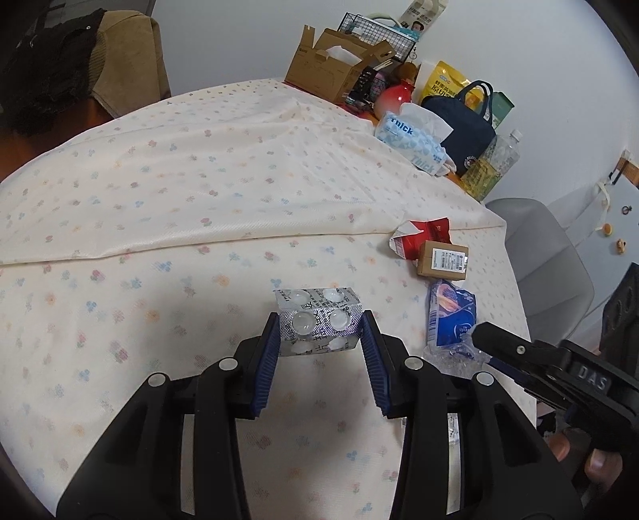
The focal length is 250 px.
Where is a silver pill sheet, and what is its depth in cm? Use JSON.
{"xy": [318, 322], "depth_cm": 11.2}
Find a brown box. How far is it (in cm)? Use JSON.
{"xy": [441, 260], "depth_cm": 20.7}
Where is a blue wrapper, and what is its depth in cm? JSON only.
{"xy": [451, 316], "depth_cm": 19.3}
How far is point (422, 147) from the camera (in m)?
0.399
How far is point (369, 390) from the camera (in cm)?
14.1
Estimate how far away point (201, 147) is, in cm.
20.5
